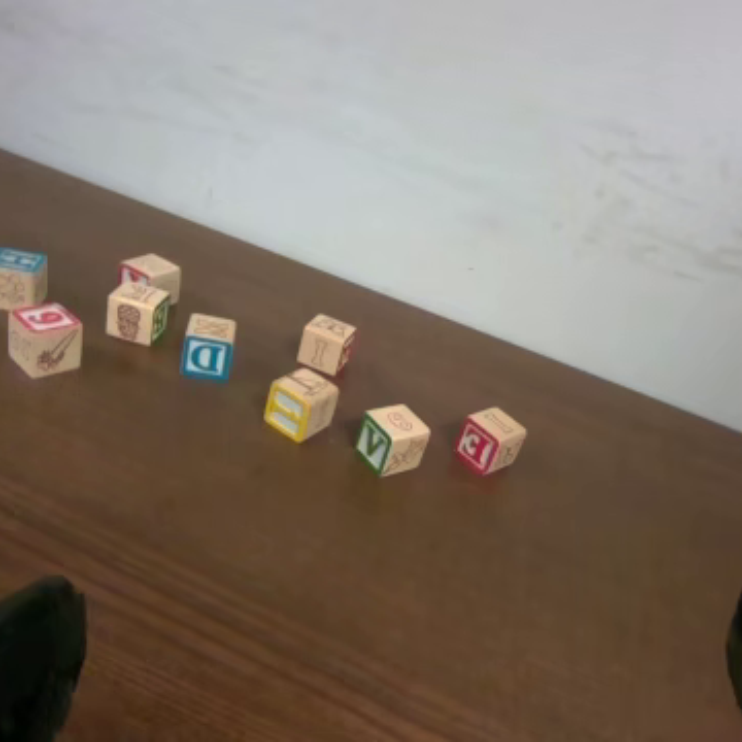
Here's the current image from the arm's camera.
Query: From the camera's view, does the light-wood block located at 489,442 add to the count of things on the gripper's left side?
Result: No
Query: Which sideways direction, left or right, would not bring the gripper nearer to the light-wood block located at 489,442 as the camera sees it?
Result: Left
